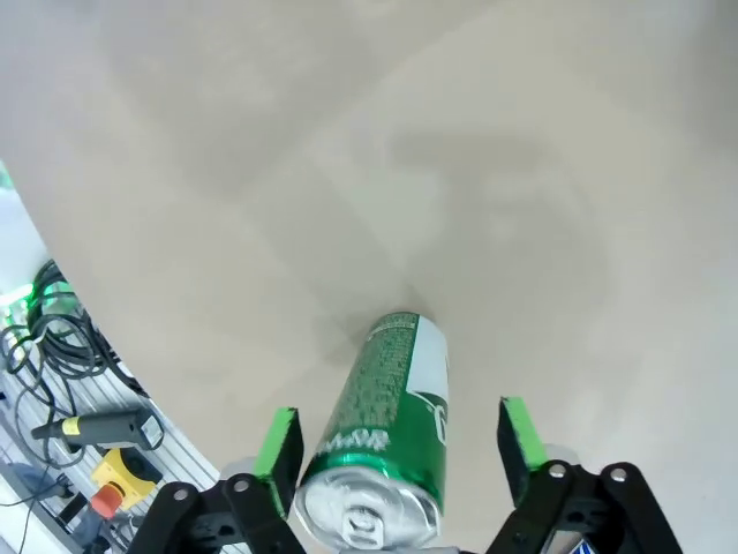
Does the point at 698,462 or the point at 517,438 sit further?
the point at 698,462

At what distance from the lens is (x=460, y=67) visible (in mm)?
194

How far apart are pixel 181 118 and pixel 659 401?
13.93 inches

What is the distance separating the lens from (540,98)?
0.617 feet

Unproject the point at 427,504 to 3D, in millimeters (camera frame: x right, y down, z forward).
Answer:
(22, 68, 120)

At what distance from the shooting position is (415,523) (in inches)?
4.76

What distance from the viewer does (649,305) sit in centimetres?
20.0

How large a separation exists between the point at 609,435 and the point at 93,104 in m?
0.431

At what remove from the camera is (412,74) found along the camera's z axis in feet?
0.660

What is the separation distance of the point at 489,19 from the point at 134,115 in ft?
0.767

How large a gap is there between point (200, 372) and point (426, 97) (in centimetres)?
23.6

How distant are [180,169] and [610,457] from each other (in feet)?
1.125

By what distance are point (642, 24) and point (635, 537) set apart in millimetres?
232

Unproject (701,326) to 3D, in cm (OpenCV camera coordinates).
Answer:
(20.6, 2.1, 19.0)

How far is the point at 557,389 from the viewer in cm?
23.1

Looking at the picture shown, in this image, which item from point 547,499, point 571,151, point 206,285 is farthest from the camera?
point 206,285

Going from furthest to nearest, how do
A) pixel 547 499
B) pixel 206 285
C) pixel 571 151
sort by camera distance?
pixel 206 285, pixel 571 151, pixel 547 499

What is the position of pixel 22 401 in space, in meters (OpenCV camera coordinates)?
(-0.538, 0.176, 0.498)

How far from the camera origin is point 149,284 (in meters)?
0.277

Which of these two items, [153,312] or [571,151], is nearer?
[571,151]

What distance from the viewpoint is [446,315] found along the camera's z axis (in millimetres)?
237

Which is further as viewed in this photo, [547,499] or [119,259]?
[119,259]

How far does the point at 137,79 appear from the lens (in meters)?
0.234
